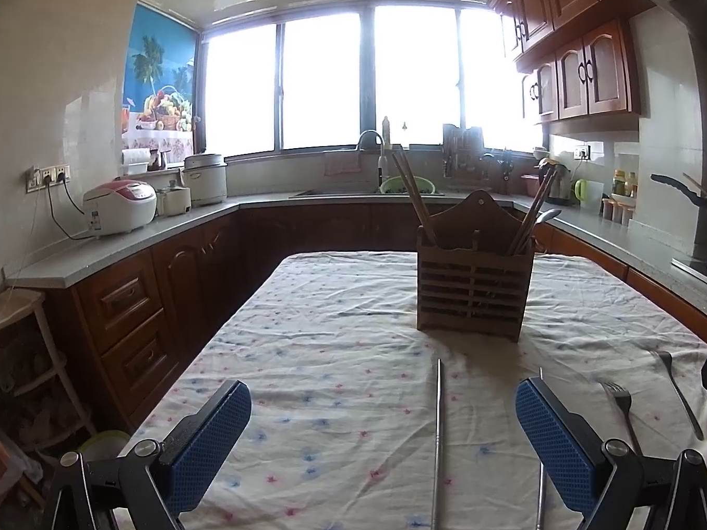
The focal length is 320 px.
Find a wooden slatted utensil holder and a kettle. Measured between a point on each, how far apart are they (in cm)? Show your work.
Wooden slatted utensil holder: at (469, 287), depth: about 39.2 cm
Kettle: at (562, 184), depth: about 146.4 cm
Difference across the image: about 102.7 cm
Depth difference = 146.4 - 39.2 = 107.2 cm
Distance = sqrt(difference across the image^2 + depth difference^2) = sqrt(102.7^2 + 107.2^2) = 148.5 cm
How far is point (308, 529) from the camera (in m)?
0.169
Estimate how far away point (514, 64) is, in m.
1.567
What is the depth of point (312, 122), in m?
2.081
